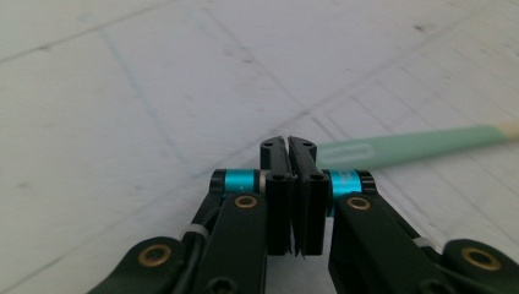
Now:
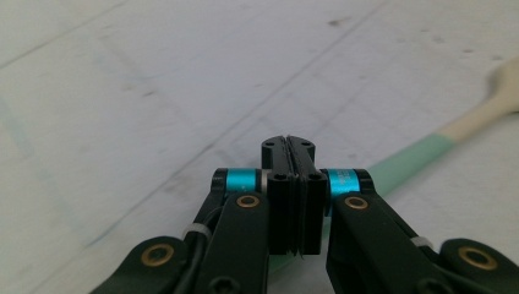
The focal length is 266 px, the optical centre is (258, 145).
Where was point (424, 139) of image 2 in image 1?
[507, 138]
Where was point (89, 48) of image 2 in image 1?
[193, 16]
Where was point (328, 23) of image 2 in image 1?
[413, 27]
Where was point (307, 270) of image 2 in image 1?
hidden
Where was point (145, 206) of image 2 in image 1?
[245, 153]
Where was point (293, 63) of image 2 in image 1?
[380, 55]
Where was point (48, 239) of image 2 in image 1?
[158, 166]
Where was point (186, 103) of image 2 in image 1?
[282, 74]
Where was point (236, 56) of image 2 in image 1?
[328, 43]
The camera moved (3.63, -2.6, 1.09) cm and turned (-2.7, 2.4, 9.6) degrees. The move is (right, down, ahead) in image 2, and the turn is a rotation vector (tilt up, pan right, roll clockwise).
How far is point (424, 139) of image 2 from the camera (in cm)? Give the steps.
Same point in image 1: (507, 138)
Lens distortion: small
Corrected for the turn = (507, 138) rotated by (2.7, -2.4, -9.6) degrees = (483, 87)
Disparity in x = 483 − 424 = 59 px
Pixels from centre = 483 − 258 = 225 px
Depth = (focal length × move right − pixels from centre × move ahead) / disparity = (266 × 3.63 − 225 × 1.09) / 59 = (965.58 − 245.25) / 59 = 720.33 / 59 = 12.2 cm
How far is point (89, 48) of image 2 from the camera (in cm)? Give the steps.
Same point in image 1: (193, 16)
Lens distortion: small
Corrected for the turn = (193, 16) rotated by (2.7, -2.4, -9.6) degrees = (157, 13)
Disparity in x = 157 − 89 = 68 px
Pixels from centre = 157 − 258 = -101 px
Depth = (focal length × move right − pixels from centre × move ahead) / disparity = (266 × 3.63 − (-101) × 1.09) / 68 = (965.58 − (-110.09)) / 68 = 1075.67 / 68 = 15.8 cm
